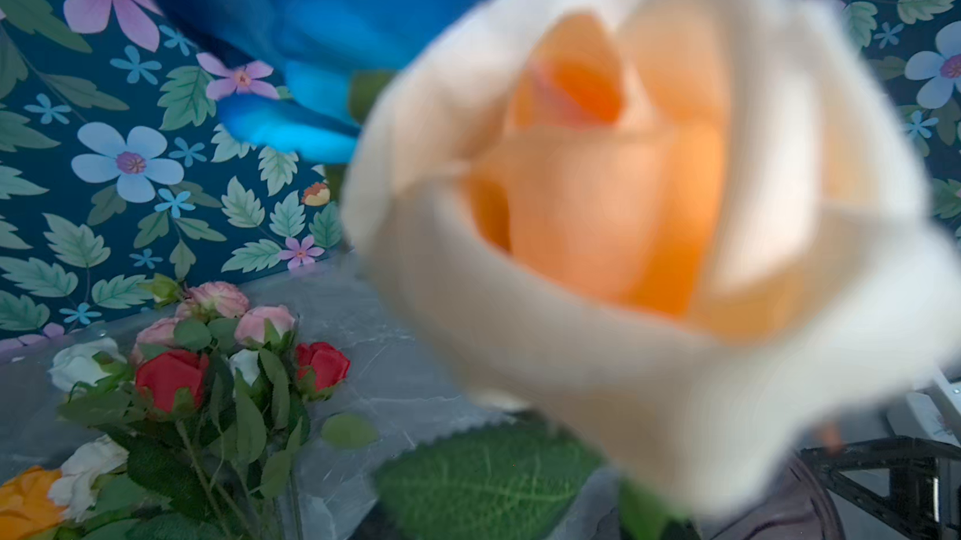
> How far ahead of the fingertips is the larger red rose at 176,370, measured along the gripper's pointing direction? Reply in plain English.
Along where the gripper points, the separation between its tips and the larger red rose at 176,370 is 22.1 centimeters.
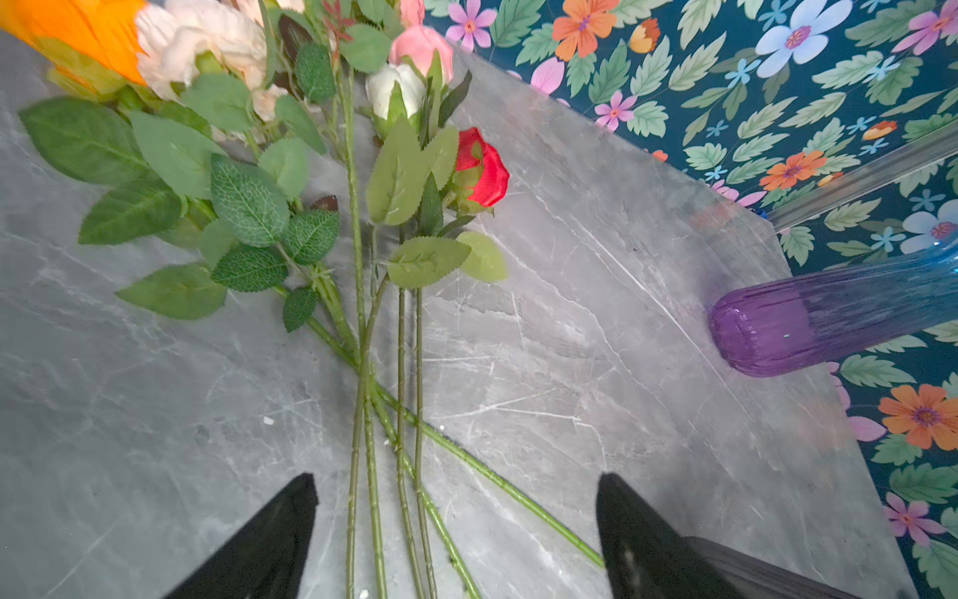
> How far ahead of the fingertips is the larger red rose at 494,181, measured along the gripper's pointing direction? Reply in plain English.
Along where the gripper points, the separation between its tips and the larger red rose at 494,181 is 23.2 centimeters.
